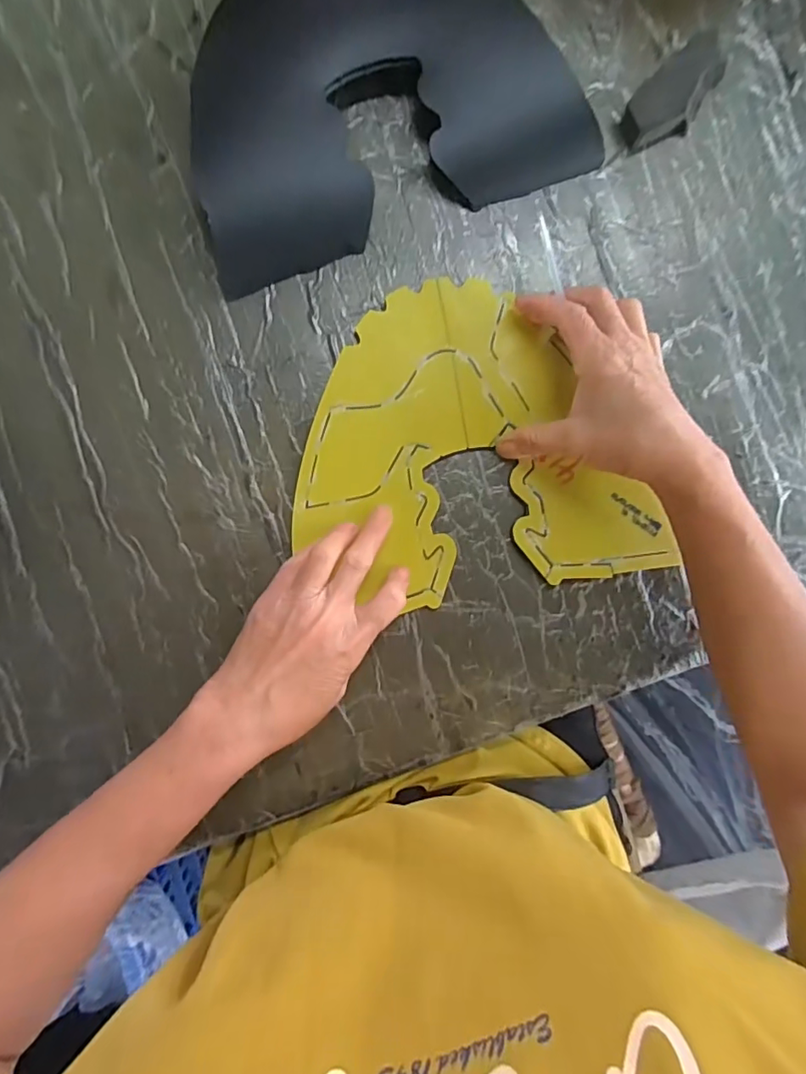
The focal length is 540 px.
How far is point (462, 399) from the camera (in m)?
0.367
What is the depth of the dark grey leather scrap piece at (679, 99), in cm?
37.1
